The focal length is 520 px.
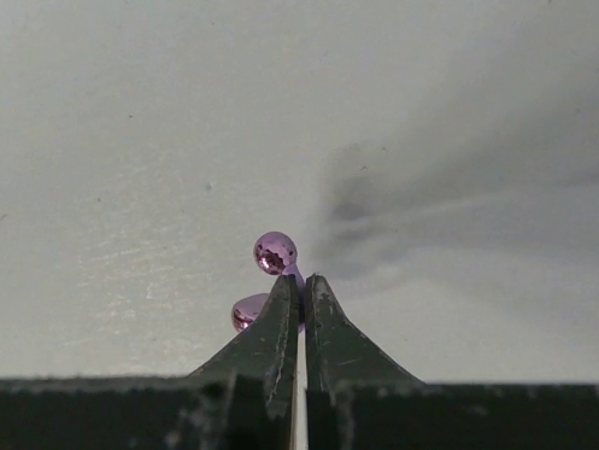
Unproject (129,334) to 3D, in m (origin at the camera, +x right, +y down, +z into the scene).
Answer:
(-0.069, 0.045, 0.212)

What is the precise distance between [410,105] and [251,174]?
56 millimetres

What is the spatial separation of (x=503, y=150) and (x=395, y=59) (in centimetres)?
3.9

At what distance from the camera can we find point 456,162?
147 millimetres

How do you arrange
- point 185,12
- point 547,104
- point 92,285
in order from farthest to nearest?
point 92,285, point 185,12, point 547,104

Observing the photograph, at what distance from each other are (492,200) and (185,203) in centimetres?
10.2

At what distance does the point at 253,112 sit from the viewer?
16.4 centimetres

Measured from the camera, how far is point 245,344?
92 millimetres

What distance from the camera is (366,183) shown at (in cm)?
15.8

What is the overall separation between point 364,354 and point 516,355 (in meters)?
0.093

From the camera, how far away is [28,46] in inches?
7.28

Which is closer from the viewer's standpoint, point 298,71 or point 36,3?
point 298,71

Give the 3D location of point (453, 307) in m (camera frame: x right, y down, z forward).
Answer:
(0.048, 0.026, 0.161)

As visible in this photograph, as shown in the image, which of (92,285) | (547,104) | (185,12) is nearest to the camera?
(547,104)

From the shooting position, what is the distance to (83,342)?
222 mm

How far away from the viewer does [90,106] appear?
0.184 m

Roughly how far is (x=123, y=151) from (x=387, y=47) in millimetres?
99

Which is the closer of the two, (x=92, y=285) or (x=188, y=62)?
(x=188, y=62)

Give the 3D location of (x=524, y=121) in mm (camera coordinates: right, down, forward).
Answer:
(61, -28, 138)

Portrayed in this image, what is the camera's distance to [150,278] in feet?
0.651

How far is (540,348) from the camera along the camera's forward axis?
0.510 ft

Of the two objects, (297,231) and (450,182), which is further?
(297,231)

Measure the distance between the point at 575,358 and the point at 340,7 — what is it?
12.4cm
